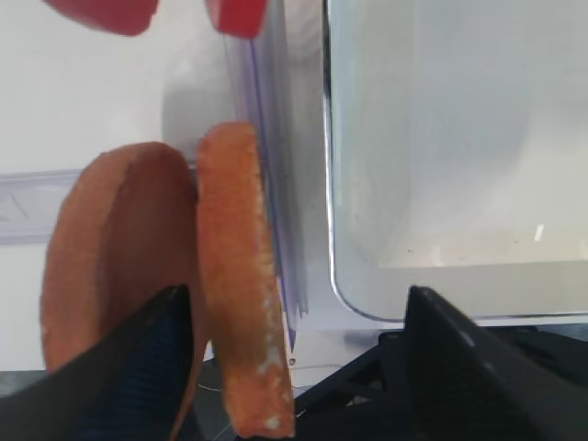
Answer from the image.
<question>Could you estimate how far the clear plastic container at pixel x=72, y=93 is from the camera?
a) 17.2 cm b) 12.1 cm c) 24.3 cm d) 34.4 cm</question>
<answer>a</answer>
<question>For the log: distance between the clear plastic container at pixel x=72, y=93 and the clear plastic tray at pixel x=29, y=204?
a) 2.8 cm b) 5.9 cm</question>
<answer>b</answer>
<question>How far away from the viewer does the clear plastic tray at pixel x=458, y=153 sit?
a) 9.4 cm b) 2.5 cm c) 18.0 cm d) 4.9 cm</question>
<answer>c</answer>
